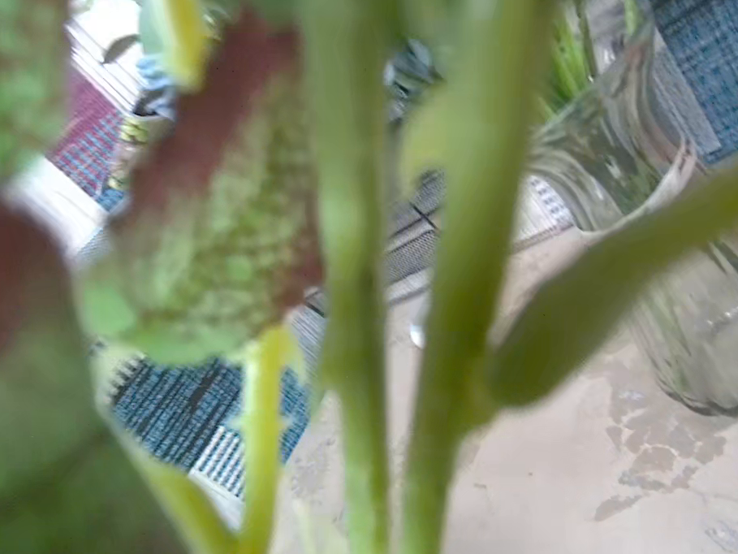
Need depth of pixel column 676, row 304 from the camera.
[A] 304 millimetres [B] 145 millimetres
[A] 304 millimetres
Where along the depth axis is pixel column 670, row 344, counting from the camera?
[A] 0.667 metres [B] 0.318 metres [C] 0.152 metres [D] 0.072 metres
[B] 0.318 metres
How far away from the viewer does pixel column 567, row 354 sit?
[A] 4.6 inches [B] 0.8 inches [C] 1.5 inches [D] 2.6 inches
[D] 2.6 inches
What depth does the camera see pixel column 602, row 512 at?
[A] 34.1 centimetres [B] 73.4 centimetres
[A] 34.1 centimetres
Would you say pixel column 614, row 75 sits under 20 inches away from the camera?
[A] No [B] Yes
[B] Yes
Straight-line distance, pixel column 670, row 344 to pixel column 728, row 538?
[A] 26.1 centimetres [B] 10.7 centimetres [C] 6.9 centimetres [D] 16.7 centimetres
[B] 10.7 centimetres
